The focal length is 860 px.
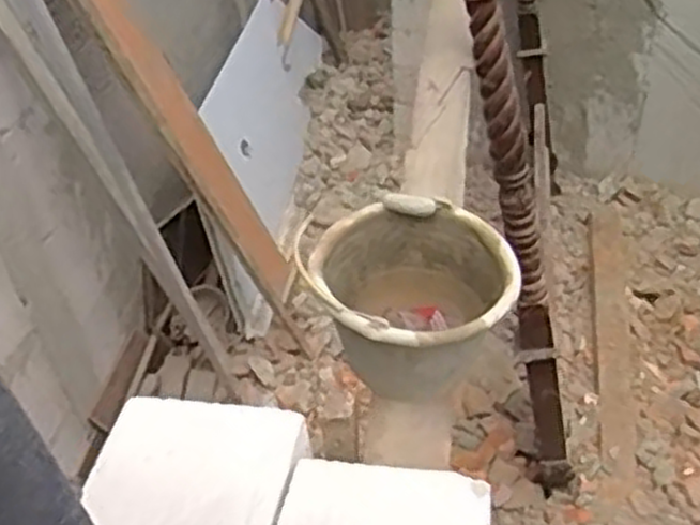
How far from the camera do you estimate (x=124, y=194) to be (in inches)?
106.17

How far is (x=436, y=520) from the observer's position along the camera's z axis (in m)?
0.81

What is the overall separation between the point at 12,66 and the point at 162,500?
1.93 metres

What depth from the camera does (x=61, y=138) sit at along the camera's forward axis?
2804 mm

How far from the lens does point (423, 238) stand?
130.8 centimetres

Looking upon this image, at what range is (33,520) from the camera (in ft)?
1.46

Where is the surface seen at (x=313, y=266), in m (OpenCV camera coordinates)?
(-0.048, 0.007, 1.182)

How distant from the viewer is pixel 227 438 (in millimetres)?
903

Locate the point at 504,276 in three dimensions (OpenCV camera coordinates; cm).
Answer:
(22.2, 2.2, 120.5)

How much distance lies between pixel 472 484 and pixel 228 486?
0.24m

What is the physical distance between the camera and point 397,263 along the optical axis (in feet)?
4.42

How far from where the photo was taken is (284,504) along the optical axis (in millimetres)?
841

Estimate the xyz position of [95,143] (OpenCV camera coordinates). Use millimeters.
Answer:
(-748, -351, 2606)

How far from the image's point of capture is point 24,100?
2.48 meters
